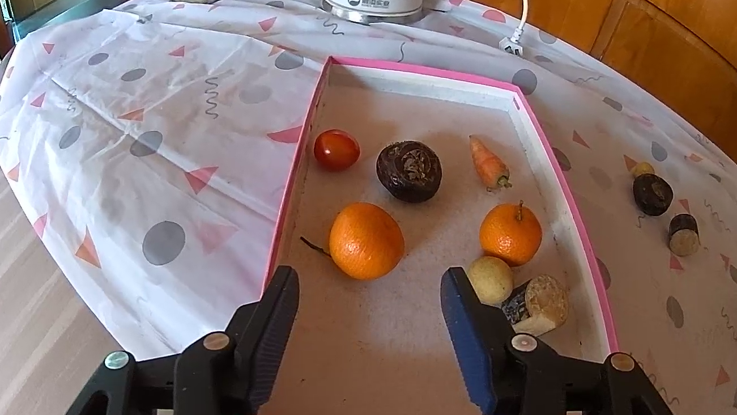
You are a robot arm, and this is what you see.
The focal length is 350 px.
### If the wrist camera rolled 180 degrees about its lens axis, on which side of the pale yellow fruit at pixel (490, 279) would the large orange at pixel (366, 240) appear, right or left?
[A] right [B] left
[A]

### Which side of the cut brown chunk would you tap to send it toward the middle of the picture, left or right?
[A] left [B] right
[B]

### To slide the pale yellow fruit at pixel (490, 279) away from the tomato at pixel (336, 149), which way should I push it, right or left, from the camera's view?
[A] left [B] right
[B]

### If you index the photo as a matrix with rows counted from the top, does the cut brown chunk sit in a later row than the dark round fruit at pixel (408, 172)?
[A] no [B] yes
[B]

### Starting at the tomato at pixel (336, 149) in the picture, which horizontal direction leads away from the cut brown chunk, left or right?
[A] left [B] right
[A]

